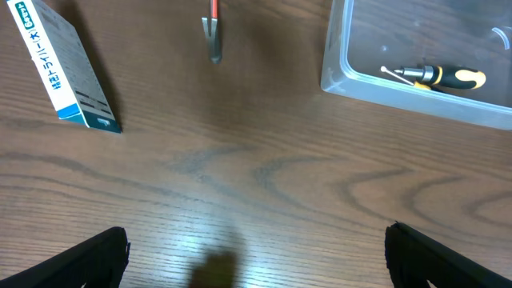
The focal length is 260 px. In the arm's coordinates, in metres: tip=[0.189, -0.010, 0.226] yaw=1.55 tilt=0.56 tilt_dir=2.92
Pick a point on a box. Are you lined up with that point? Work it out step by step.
Box: pixel (49, 33)
Where the gripper would land: (233, 187)
Gap right in the picture ≈ -0.187 m
Gap up in the picture ≈ 0.156 m
Picture right, in the arm's axes = (cos(yaw), sin(yaw)) = (cos(1.55), sin(1.55)) = (0.021, 1.000)
Picture up, in the arm's axes = (-sin(yaw), cos(yaw)) = (-1.000, 0.021)
Move = gap right × picture right + gap up × picture up = -0.187 × (0.021, 1.000) + 0.156 × (-1.000, 0.021) = (-0.160, -0.184) m
Target = tip + move = (0.189, -0.010) + (-0.160, -0.184) = (0.029, -0.194) m
Length of the move = √((-0.160)² + (-0.184)²) = 0.244 m
Lined up (within 0.02 m)? 0.244 ≥ 0.02, so no
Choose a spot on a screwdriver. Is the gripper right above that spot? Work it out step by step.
Screwdriver: pixel (446, 76)
Where the gripper would land: (233, 187)
Gap right in the picture ≈ 0.287 m
Gap up in the picture ≈ 0.152 m
Picture right, in the arm's axes = (cos(yaw), sin(yaw)) = (cos(1.55), sin(1.55)) = (0.021, 1.000)
Picture up, in the arm's axes = (-sin(yaw), cos(yaw)) = (-1.000, 0.021)
Move = gap right × picture right + gap up × picture up = 0.287 × (0.021, 1.000) + 0.152 × (-1.000, 0.021) = (-0.146, 0.290) m
Target = tip + move = (0.189, -0.010) + (-0.146, 0.290) = (0.043, 0.280) m
Length of the move = √((-0.146)² + 0.290²) = 0.325 m
Lined up (within 0.02 m)? 0.325 ≥ 0.02, so no
